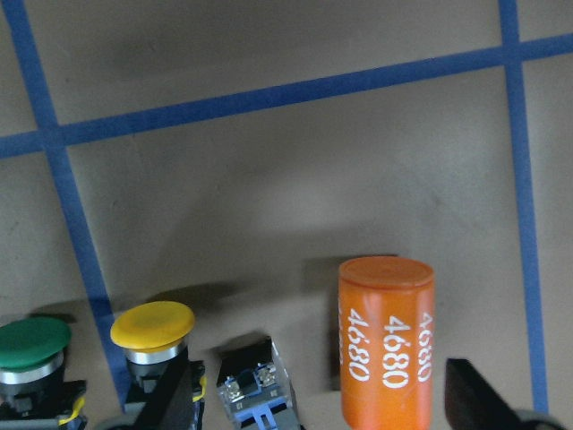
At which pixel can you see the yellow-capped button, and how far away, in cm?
[153,328], 19.2 cm

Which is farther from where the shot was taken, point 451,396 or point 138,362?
point 138,362

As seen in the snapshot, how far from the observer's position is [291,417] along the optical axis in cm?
20.1

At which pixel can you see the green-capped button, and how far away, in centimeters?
(31, 340), 19.2 centimeters

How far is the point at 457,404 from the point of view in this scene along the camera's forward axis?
13.5cm

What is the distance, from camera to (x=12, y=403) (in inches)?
7.44

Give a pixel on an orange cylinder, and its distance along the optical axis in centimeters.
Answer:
(386, 335), 18.8 centimeters

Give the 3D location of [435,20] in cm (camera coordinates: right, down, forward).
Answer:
(7.3, -9.8, 20.8)

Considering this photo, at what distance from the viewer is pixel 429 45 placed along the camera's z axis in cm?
20.9

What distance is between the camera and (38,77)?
194mm

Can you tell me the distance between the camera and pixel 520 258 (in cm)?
23.5

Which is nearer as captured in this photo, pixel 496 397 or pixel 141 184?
pixel 496 397

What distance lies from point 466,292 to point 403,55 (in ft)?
0.441

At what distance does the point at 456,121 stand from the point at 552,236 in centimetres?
8.9

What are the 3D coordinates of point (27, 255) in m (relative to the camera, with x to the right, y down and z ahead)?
(-0.133, 0.021, 0.208)

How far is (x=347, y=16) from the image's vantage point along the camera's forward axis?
0.667 ft

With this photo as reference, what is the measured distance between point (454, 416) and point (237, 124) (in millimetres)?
155

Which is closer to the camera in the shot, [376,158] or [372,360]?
[372,360]

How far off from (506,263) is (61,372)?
9.53 inches

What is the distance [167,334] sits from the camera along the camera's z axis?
19.0 cm
